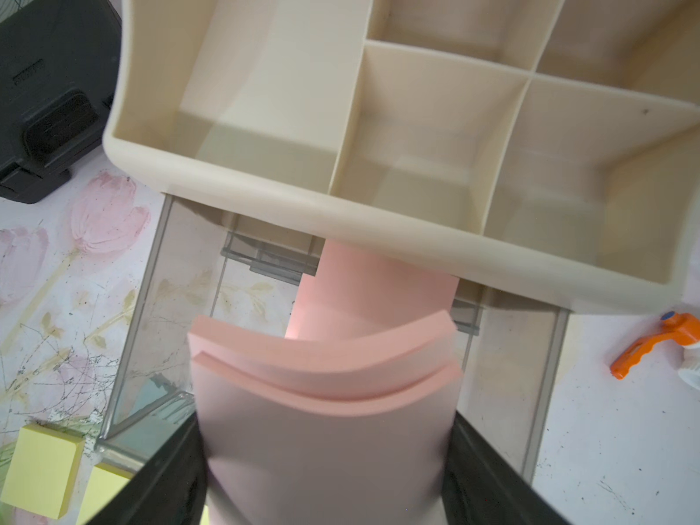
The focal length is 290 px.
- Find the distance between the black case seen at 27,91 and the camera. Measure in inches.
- 12.1 inches or so.
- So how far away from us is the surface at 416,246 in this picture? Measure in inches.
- Roughly 4.1 inches.
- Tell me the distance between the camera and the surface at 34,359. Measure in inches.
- 13.1 inches, roughly.
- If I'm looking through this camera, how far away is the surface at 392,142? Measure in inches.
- Somewhere near 4.9 inches.
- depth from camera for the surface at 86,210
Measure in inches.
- Estimated at 14.0 inches.
